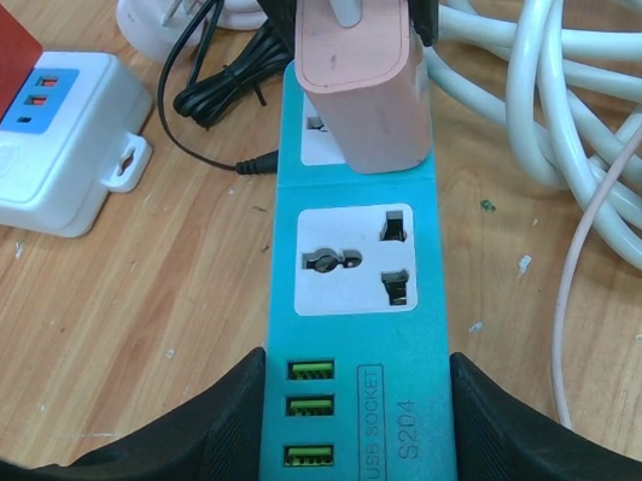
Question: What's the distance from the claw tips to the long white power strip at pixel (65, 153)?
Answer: Approx. 6.0 inches

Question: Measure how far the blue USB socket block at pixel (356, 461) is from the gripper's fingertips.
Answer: Approx. 1.3 inches

